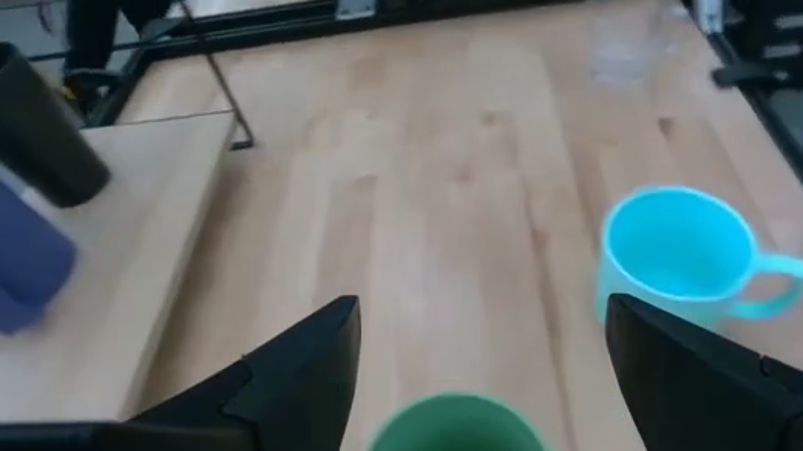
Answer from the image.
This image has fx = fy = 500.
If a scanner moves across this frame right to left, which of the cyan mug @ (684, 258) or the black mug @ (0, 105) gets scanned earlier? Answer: The cyan mug.
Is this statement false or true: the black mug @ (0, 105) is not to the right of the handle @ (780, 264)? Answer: True.
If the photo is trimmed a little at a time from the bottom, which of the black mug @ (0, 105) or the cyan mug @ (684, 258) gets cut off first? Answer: The cyan mug.
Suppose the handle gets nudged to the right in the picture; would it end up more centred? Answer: No.
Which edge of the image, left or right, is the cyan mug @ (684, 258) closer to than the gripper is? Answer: Right.
